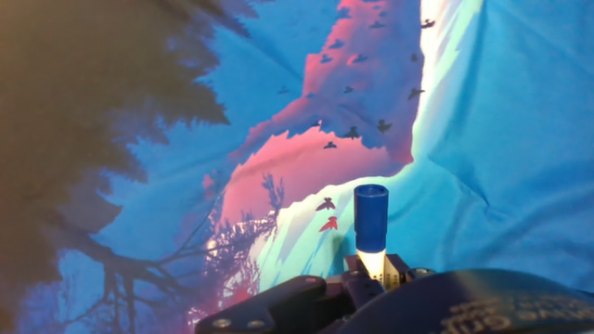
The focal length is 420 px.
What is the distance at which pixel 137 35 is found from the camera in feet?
1.29

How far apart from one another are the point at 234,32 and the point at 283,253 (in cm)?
21.9

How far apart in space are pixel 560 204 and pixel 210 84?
390 mm

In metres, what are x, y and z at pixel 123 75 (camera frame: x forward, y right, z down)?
(0.386, -0.164, -0.085)

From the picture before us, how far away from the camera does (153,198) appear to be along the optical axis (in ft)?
1.23

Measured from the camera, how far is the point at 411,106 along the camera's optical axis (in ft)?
1.44

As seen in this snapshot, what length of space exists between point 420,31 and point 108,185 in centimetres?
34.9

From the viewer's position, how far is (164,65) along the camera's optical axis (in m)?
0.40

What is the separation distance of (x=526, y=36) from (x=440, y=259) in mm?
274

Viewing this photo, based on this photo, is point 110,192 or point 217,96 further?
point 217,96

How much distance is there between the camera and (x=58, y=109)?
37.2 centimetres

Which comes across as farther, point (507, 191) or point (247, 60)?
point (507, 191)

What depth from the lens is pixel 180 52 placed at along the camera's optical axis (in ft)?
1.31

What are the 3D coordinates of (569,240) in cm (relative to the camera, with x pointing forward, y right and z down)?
(45.3, 28.6, 7.7)

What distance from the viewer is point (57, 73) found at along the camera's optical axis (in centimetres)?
37.5

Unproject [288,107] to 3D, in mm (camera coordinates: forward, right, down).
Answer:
(412, -15, -61)

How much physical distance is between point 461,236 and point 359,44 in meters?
0.22

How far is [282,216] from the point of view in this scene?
1.301 ft

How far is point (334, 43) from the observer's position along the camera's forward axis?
0.43 m

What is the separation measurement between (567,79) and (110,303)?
0.53 m

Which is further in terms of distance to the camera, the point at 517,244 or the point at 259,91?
the point at 517,244
